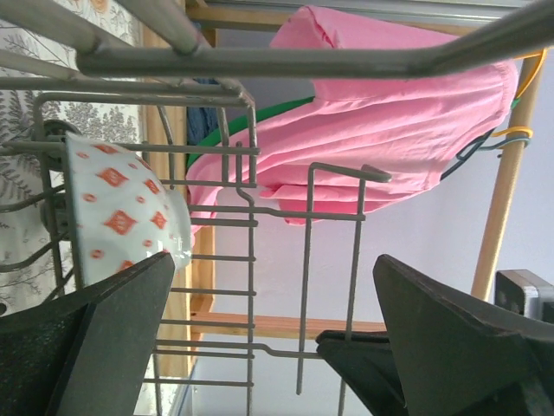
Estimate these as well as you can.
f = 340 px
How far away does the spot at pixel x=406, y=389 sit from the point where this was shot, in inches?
4.4 in.
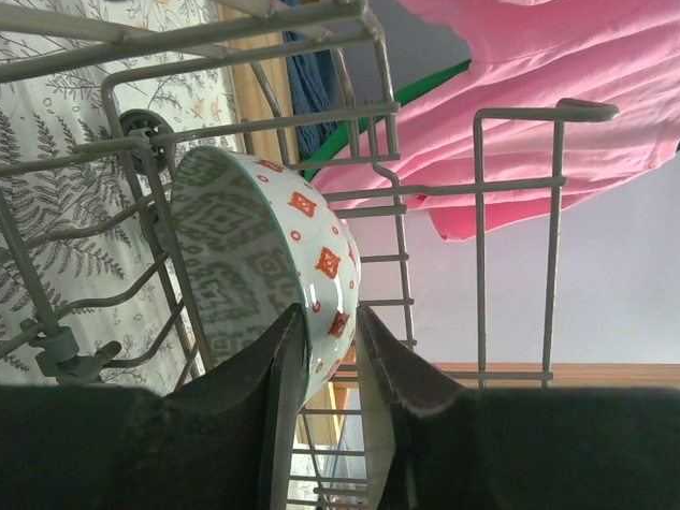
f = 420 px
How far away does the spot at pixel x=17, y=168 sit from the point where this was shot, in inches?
7.0 in.
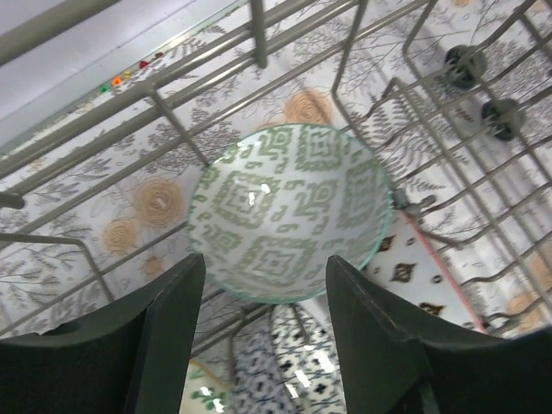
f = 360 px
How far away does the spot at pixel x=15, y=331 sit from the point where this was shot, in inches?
11.0 in.
